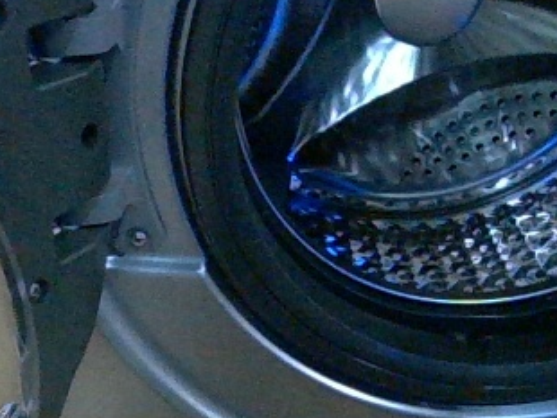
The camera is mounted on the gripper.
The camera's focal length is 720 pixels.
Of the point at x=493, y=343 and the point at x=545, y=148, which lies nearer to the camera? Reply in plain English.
The point at x=493, y=343, I think.
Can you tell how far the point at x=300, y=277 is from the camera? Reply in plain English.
45.0 cm from the camera.
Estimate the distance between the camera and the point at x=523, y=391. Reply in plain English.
Its depth is about 46.4 cm.
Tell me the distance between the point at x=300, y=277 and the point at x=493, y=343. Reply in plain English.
Close to 14.7 cm.
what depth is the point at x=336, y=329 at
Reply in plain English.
Roughly 45.2 cm.
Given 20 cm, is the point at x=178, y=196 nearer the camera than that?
No
